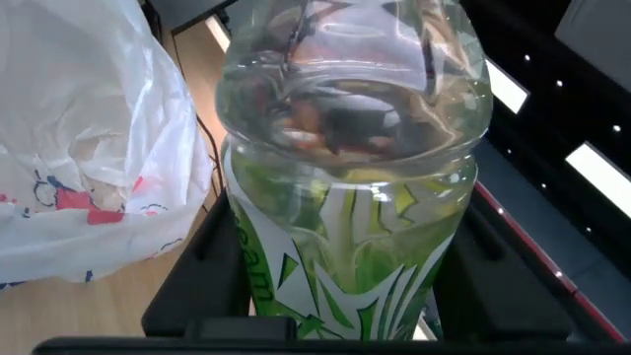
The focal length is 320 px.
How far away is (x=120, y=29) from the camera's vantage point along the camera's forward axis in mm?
277

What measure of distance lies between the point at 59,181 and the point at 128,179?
0.195 feet

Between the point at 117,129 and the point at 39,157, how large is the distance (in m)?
0.066

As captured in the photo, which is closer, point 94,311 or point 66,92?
point 94,311

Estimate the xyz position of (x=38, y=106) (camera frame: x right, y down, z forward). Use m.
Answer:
(-0.242, -0.064, 0.280)

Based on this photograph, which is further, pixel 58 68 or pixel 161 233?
pixel 58 68

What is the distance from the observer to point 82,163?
0.297 meters

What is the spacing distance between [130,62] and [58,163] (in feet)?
0.368

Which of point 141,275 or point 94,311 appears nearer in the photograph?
point 94,311

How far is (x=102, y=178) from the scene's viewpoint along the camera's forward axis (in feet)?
0.955

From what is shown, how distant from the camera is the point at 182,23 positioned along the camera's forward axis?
0.589 metres

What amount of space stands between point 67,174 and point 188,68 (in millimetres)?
536

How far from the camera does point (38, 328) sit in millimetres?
203

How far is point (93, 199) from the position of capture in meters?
0.287

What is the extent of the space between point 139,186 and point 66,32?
140mm

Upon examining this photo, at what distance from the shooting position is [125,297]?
273 millimetres

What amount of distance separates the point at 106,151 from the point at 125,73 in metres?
0.074

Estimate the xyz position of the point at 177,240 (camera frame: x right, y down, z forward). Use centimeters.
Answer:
(-9.8, 4.5, 23.1)

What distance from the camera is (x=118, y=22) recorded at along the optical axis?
27.4 cm

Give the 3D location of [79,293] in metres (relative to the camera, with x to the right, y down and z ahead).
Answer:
(-0.174, 0.086, 0.236)

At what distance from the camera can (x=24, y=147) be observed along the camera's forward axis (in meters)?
0.269
